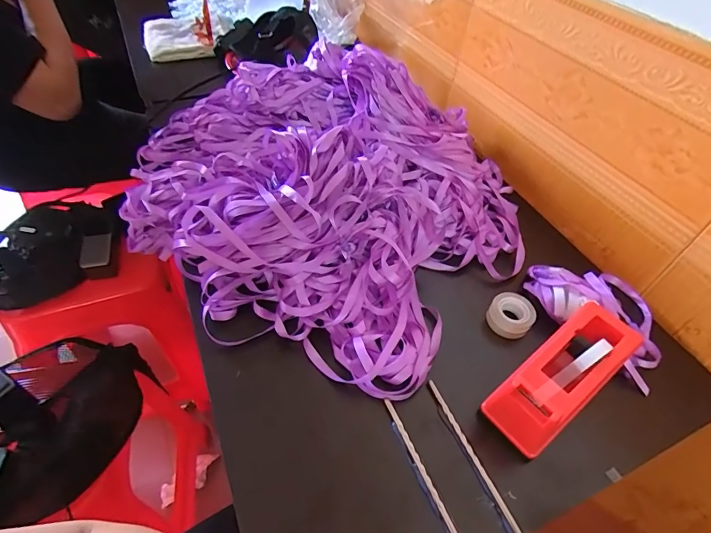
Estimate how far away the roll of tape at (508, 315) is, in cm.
46.6
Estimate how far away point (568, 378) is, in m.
0.356
